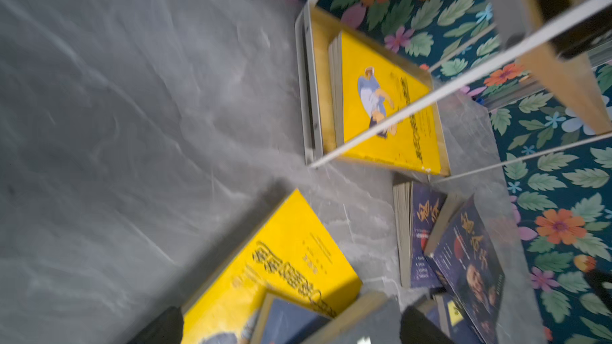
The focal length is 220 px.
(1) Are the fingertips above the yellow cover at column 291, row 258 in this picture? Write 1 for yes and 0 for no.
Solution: 0.
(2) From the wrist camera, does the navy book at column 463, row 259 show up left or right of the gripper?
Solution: Right.
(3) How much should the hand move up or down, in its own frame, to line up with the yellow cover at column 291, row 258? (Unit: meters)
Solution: 0.073 meters down.
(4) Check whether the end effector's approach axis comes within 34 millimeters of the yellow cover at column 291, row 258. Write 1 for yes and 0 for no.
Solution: 0
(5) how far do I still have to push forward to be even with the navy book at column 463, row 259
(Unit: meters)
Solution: 0.225 meters.
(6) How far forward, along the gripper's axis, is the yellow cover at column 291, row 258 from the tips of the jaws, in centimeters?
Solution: 11.6 centimeters.
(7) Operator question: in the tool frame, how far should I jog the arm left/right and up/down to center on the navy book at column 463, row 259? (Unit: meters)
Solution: 0.291 meters right, 0.178 meters down.
